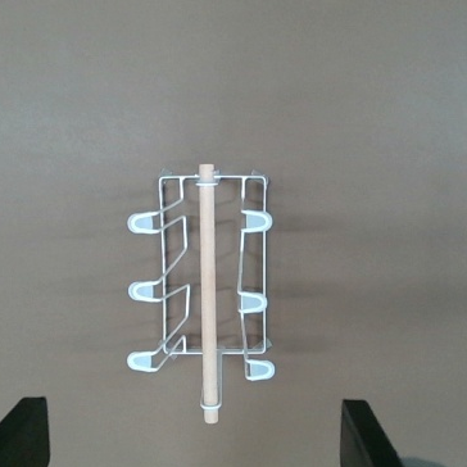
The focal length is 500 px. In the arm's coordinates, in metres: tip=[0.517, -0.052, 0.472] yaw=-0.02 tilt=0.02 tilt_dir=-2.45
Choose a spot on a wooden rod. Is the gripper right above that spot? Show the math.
Wooden rod: pixel (205, 168)
Where the gripper would land: (224, 252)
Error right in the image ≈ -0.012 m
Error up in the image ≈ 0.098 m
Image right, in the arm's axes = (cos(yaw), sin(yaw)) = (cos(-0.02), sin(-0.02)) = (1.000, -0.020)
Image up, in the arm's axes = (-sin(yaw), cos(yaw)) = (0.020, 1.000)
Move = error right × image right + error up × image up = -0.012 × (1.000, -0.020) + 0.098 × (0.020, 1.000) = (-0.010, 0.098) m
New position = tip + move = (0.517, -0.052) + (-0.010, 0.098) = (0.507, 0.046) m
Distance to move = √((-0.010)² + 0.098²) = 0.099 m
Lined up (within 0.02 m)? 0.099 ≥ 0.02, so no
